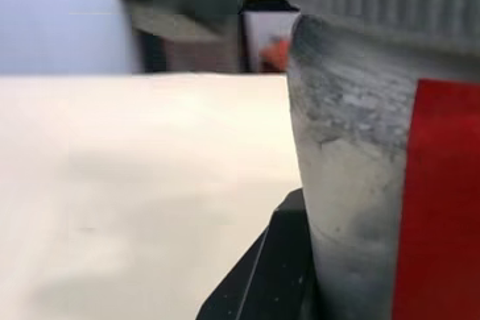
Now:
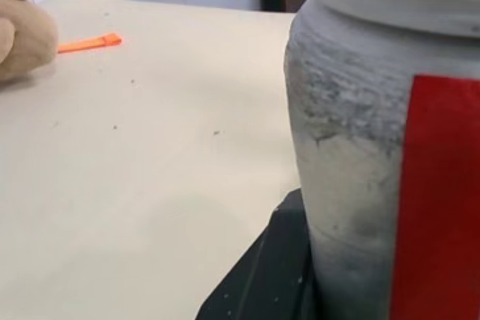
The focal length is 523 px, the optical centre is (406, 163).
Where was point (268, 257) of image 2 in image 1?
on the gripper
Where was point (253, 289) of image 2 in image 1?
on the gripper
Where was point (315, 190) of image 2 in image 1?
on the gripper
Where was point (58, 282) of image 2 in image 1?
out of view
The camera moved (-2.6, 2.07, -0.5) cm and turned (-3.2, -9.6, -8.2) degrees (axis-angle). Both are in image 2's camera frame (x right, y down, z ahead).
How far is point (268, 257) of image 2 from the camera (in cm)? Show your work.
Match in image 1: it moves with the camera, so can't triangulate
Depth ≈ 6.9 cm
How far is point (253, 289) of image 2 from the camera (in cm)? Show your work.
Match in image 1: it moves with the camera, so can't triangulate
Depth ≈ 6.5 cm
